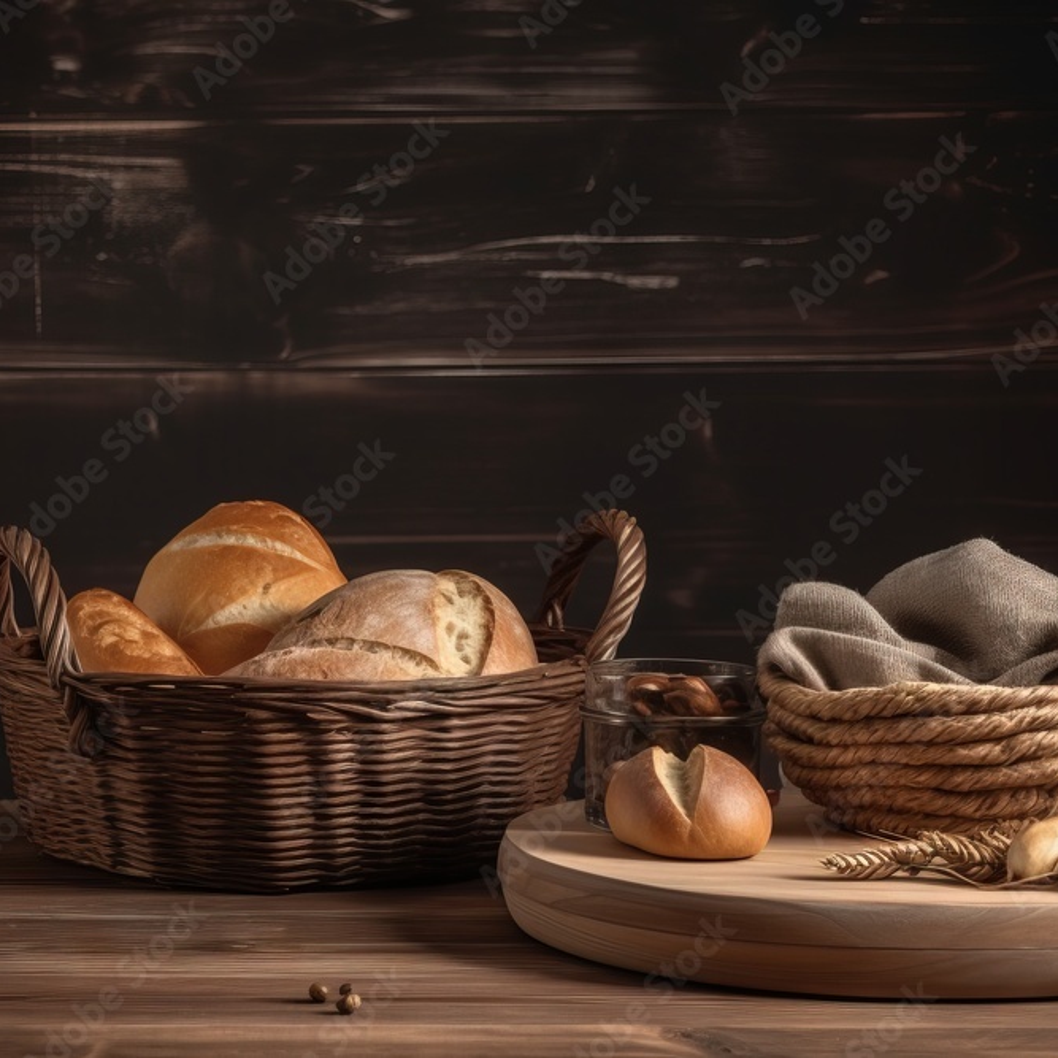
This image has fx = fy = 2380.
<question>Find the distance between the crusty bread roll @ column 400, row 630 and the camera. Reply in plain English.</question>
<answer>1.34m, roughly.</answer>
<question>Find the distance between the point at column 210, row 253 and the camera. Reply in plain English.</question>
<answer>1.83m, roughly.</answer>
<question>Find the distance between the wheat stalk @ column 930, row 855 and the camera. Reply in plain English.</question>
<answer>1.18m, roughly.</answer>
<question>Find the distance between the point at column 451, row 849 and the camera. Reply in plain English.</question>
<answer>1.35m, roughly.</answer>
